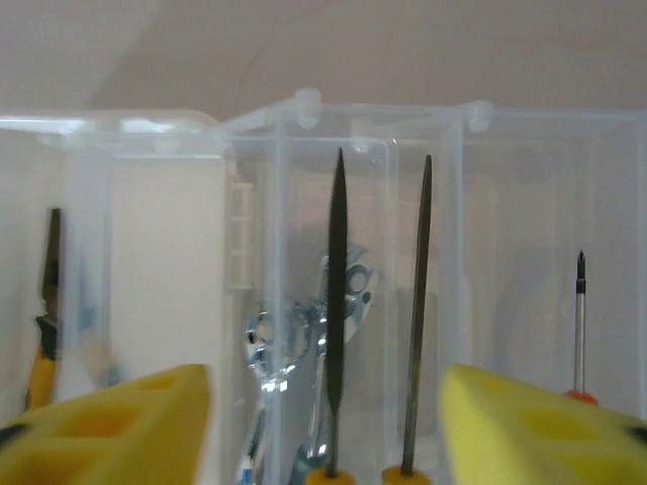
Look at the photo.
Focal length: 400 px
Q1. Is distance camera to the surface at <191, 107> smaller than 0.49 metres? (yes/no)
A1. yes

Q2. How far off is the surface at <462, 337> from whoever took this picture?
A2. Close to 0.250 metres.

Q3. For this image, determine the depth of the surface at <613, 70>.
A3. Roughly 0.256 metres from the viewpoint.

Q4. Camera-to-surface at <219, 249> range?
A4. Roughly 0.248 metres.

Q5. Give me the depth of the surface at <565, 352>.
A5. About 0.251 metres.

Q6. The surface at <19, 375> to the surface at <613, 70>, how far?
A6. About 0.425 metres.

